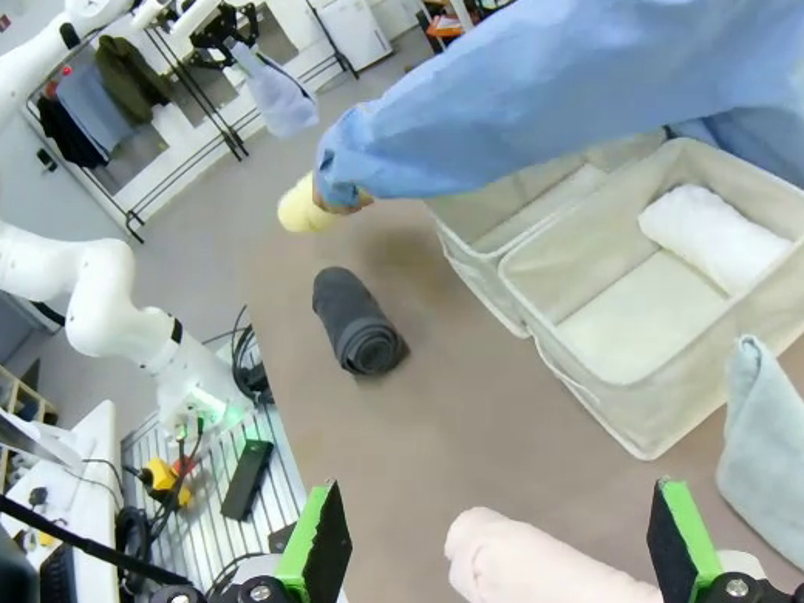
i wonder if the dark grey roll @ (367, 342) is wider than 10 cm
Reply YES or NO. NO
